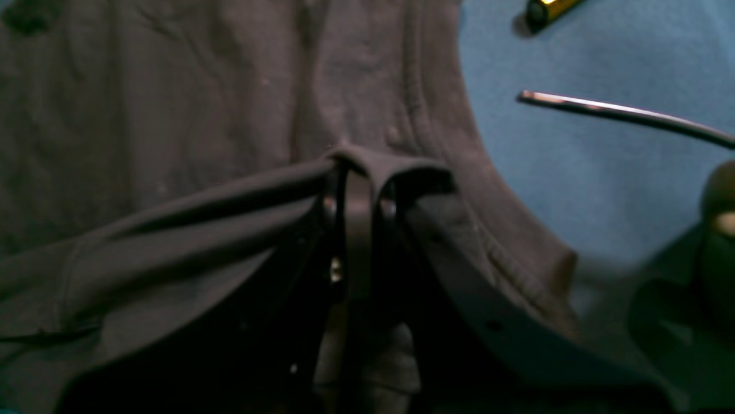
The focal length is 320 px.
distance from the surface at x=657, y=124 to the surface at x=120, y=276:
0.261 meters
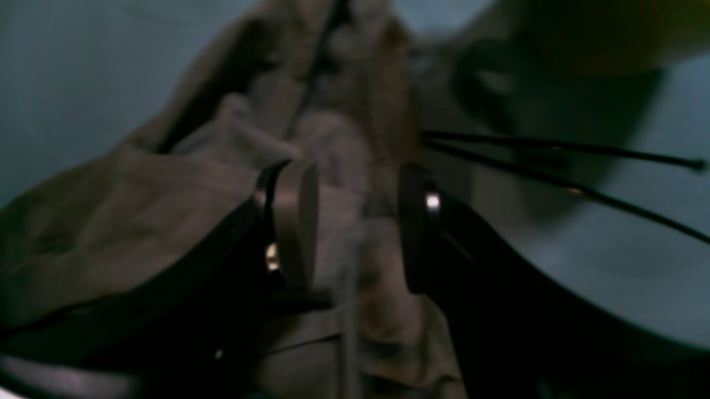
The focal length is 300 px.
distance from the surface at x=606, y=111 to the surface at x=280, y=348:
0.203 meters
